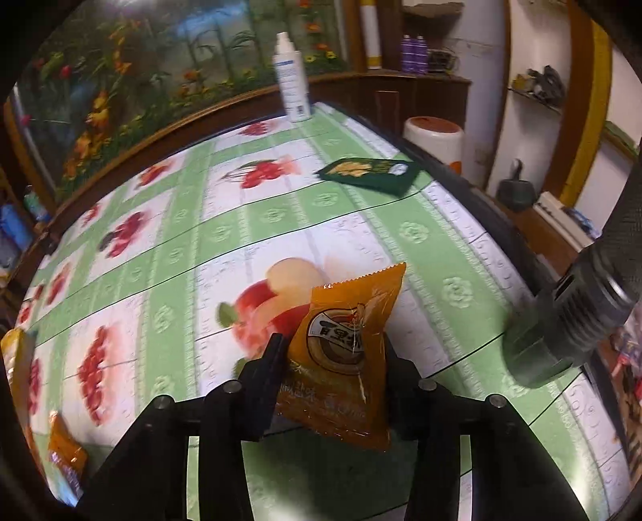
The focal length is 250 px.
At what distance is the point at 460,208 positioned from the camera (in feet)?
0.571

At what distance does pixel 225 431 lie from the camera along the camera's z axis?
5.6 cm

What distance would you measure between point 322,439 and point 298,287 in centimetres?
9.4

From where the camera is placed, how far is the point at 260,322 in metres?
0.146

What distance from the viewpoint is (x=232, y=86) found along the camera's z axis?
2.631 ft

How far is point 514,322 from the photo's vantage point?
121mm

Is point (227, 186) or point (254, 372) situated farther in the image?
point (227, 186)

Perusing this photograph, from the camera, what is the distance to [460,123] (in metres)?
1.055

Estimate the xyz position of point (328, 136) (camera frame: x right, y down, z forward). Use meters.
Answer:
(0.002, -0.197, 0.307)

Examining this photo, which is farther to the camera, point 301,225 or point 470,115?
point 470,115

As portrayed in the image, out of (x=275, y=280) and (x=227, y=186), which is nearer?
(x=275, y=280)

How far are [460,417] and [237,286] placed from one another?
0.502ft

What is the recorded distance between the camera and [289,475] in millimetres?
91

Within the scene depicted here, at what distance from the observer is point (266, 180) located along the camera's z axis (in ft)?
0.824

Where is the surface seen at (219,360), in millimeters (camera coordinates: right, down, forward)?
(-65, 51, 133)

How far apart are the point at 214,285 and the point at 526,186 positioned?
1.221 m
